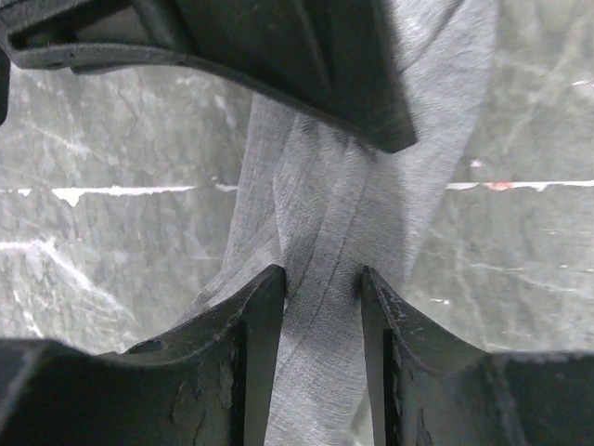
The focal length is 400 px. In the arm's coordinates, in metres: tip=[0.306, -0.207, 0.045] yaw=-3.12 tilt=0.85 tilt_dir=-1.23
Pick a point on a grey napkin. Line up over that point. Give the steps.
Grey napkin: pixel (335, 214)
Spot straight below the gripper: (337, 264)
Offset right in the picture ≈ -0.002 m
Offset up in the picture ≈ 0.021 m
Picture right, in the arm's axes = (cos(yaw), sin(yaw)) = (cos(-3.12), sin(-3.12)) = (-1.000, -0.022)
Picture up, in the arm's axes = (-sin(yaw), cos(yaw)) = (0.022, -1.000)
Move = offset right × picture right + offset up × picture up = -0.002 × (-1.000, -0.022) + 0.021 × (0.022, -1.000) = (0.002, -0.021) m
Goal = tip + move = (0.306, -0.207) + (0.002, -0.021) = (0.308, -0.228) m
Length of the move = √(0.002² + (-0.021)²) = 0.021 m
Lined up to begin with (within 0.02 m)? 0.021 ≥ 0.02, so no
